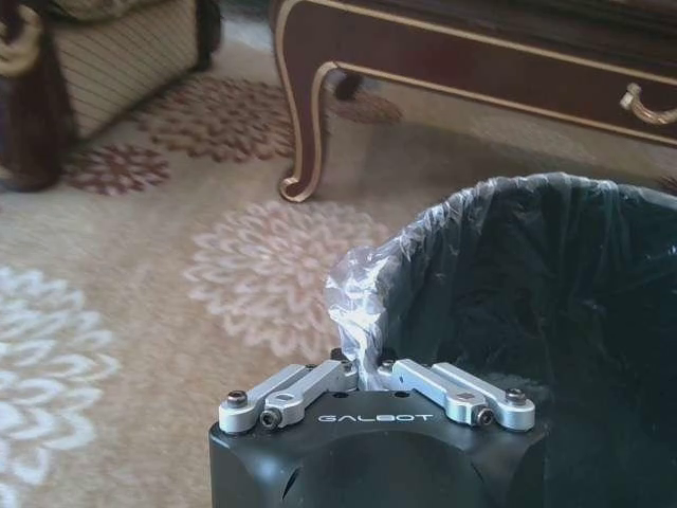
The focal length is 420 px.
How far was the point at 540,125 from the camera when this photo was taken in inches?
64.88

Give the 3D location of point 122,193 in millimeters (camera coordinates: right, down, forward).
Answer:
(-466, -143, 882)

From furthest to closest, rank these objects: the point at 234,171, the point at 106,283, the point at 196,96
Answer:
the point at 196,96 → the point at 234,171 → the point at 106,283

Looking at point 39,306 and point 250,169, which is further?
point 250,169

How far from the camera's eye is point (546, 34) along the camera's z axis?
672mm

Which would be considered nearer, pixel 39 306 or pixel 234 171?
pixel 39 306

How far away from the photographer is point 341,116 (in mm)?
1377

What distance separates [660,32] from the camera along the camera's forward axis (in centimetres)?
63.8

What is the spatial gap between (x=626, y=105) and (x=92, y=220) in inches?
39.47

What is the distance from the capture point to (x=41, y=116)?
0.769 m

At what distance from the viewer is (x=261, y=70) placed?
156.9 centimetres

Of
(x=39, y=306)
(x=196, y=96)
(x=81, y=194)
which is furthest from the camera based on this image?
(x=196, y=96)

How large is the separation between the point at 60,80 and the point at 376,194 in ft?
2.309

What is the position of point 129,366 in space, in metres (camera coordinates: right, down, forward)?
(-0.300, 0.151, 0.587)

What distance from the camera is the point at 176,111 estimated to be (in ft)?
3.931

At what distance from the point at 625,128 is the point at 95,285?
965 millimetres

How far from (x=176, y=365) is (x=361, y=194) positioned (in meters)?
0.610

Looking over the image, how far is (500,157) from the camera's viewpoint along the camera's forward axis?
53.37 inches

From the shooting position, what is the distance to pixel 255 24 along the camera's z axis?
202.7cm

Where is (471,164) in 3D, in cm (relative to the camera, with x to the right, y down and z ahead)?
(39.9, -29.3, 127.4)

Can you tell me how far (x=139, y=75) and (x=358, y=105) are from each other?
71.4 centimetres

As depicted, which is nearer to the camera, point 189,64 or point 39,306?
point 39,306

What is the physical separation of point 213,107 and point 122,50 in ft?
1.050
